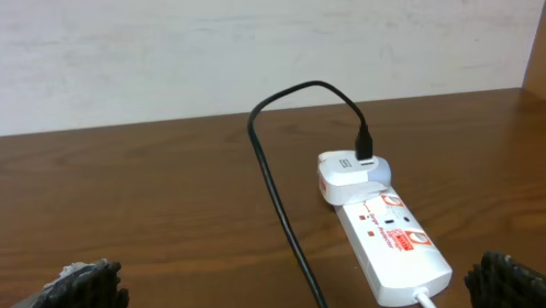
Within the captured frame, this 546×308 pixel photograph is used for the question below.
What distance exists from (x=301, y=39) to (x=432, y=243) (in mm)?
388

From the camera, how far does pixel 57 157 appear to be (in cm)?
51.9

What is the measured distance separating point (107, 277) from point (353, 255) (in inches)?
10.14

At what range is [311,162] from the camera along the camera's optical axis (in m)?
0.456

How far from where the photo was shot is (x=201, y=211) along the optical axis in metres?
0.386

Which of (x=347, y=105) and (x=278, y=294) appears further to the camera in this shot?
(x=347, y=105)

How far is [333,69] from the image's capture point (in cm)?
60.1

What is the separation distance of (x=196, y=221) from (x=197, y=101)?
0.922 ft

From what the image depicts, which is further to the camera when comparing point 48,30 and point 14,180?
point 48,30

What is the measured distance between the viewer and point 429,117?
0.559 meters

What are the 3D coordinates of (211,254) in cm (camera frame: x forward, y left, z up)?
(32.9, 5.6, -9.3)

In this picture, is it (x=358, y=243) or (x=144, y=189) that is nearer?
(x=358, y=243)

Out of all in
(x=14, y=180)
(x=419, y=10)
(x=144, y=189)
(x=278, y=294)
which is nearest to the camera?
(x=278, y=294)

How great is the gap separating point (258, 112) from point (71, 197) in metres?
0.304

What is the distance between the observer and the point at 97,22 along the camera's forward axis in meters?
0.525

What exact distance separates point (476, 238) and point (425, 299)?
0.111 m

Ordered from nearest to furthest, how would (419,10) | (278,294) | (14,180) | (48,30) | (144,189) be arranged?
1. (278,294)
2. (144,189)
3. (14,180)
4. (48,30)
5. (419,10)

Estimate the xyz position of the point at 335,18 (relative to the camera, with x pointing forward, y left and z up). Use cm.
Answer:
(56.1, -9.9, 21.4)

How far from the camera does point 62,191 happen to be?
441mm

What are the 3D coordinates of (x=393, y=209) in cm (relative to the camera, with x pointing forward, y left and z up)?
(33.2, -11.5, -5.3)

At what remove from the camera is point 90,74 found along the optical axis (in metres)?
0.559

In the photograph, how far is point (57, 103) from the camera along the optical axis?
57.5cm

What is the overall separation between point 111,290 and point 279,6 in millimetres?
522
